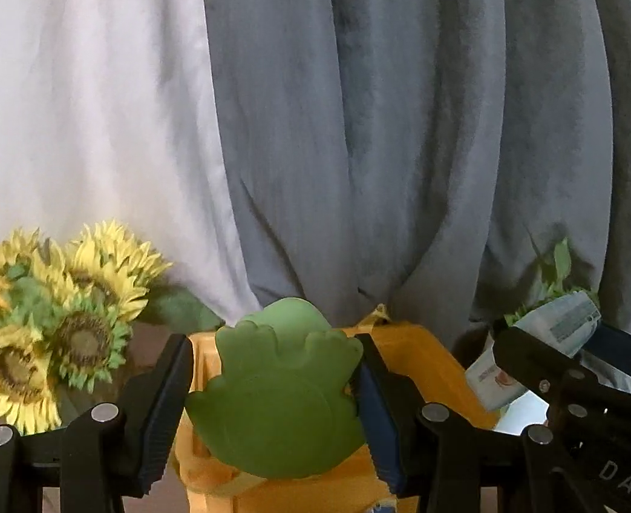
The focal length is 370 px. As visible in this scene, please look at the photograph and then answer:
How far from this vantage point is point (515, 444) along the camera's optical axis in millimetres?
70

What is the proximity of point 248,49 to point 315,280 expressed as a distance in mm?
281

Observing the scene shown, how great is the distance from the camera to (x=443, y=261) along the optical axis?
16.81 inches

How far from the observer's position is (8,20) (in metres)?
0.241

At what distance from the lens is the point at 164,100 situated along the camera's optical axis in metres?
0.328

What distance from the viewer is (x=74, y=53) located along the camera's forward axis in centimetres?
29.9

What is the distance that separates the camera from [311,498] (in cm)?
28.2

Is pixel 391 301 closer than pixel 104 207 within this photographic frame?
No

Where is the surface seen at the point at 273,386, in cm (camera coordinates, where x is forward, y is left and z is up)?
(9.6, 1.1, -3.5)

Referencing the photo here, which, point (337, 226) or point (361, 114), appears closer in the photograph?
point (361, 114)

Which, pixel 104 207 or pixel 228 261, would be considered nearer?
pixel 104 207

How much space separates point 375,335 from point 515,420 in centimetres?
21.9

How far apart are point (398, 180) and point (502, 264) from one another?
0.730ft

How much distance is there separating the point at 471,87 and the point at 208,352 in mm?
406

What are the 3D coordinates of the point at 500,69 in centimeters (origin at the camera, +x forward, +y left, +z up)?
(33.7, -21.0, 20.0)

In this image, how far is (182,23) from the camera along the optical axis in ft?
1.157

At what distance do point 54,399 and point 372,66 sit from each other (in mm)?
416

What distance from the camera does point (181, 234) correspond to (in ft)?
1.286

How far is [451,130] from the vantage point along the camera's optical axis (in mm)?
393

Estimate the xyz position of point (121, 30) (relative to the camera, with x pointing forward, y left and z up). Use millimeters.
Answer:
(288, 189, 231)

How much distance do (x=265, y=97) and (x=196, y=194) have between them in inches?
5.16
